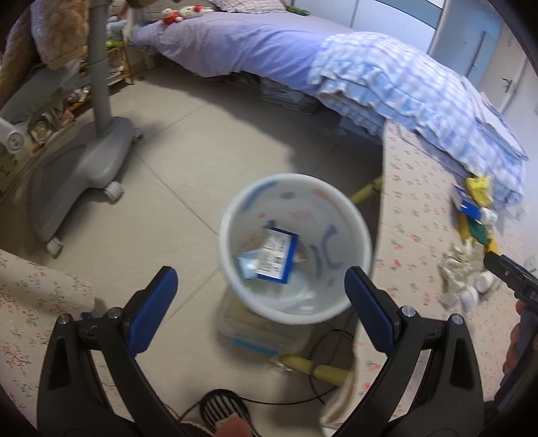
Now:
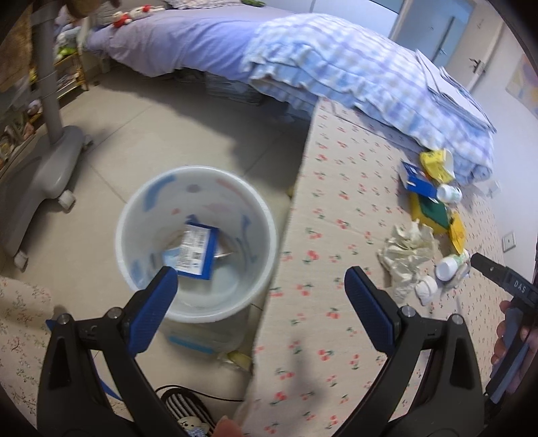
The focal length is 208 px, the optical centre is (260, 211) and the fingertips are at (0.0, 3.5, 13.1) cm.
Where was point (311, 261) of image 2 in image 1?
[396, 268]
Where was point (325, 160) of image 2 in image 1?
[400, 180]
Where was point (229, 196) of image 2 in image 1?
[321, 205]
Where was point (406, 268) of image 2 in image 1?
[462, 277]
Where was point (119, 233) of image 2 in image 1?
[224, 233]
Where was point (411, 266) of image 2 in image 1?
[465, 276]
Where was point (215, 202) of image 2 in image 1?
[302, 210]
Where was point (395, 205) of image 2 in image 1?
[449, 224]
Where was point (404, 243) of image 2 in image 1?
[459, 256]
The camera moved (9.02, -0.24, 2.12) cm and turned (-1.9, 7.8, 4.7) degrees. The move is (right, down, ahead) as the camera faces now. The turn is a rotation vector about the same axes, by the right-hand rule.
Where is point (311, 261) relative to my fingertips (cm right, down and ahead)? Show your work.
Same point in image 1: (396, 268)
Lens distortion: too large to triangulate
Depth ≈ 21.5 cm
Right of the camera ≈ 5.5 cm
Down from the camera ≈ 5.3 cm
From the fingertips = (right, down, depth) - fingertips = (5.5, 5.3, 21.5) - (0.0, 3.5, 13.1) = (5.5, 1.8, 8.4) cm
Between the fingers? no
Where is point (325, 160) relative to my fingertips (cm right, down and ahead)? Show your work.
Same point in image 1: (400, 180)
Lens distortion: too large to triangulate
Depth ≈ 29.6 cm
Right of the camera ≈ 9.8 cm
Down from the camera ≈ -7.7 cm
From the fingertips = (right, down, depth) - fingertips = (9.8, -7.7, 29.6) - (0.0, 3.5, 13.1) = (9.8, -11.2, 16.5) cm
Between the fingers? no
